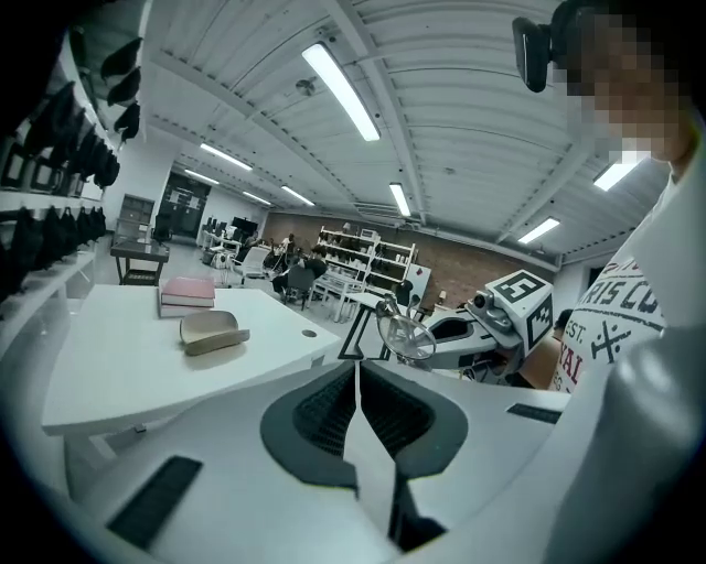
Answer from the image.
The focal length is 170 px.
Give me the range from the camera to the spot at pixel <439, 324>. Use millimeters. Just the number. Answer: 193
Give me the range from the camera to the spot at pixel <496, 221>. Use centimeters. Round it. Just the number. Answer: 288
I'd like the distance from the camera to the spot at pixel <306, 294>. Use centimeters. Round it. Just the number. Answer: 302
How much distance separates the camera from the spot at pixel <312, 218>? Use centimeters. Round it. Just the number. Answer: 489
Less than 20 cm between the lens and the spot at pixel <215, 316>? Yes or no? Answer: no
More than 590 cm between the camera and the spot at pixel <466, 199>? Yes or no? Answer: no
